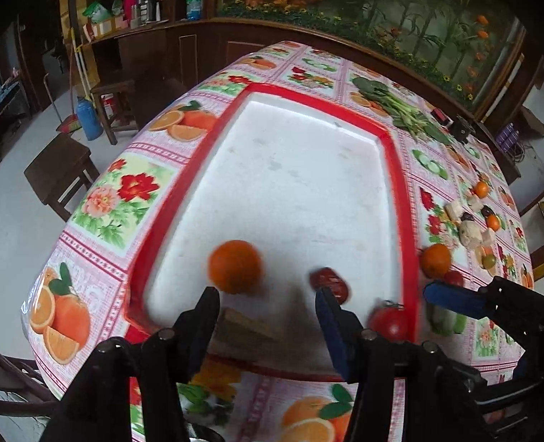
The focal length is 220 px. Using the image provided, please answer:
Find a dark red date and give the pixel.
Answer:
(329, 281)

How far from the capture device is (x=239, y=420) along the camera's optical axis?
0.099 meters

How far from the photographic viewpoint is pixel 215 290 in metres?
0.109

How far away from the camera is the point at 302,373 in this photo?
117mm

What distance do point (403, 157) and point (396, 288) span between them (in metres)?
0.213

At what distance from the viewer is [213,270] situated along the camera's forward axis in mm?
127

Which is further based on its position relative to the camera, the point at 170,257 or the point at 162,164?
the point at 162,164

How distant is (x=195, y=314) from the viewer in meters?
0.086

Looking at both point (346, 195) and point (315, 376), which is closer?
point (315, 376)

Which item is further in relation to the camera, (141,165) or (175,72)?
(175,72)

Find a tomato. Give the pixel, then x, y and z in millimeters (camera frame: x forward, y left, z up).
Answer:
(390,322), at (128, -85, -71)

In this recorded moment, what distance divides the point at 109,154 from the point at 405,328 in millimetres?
1609

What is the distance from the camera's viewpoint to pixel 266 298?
0.487ft

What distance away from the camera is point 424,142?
0.328 metres

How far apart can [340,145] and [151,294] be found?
255mm

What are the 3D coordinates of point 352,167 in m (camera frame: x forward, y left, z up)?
(0.237, -0.092, 0.062)

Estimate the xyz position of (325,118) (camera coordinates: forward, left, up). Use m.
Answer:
(0.272, -0.073, 0.140)

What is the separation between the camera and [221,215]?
176 millimetres

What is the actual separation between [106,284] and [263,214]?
0.464ft
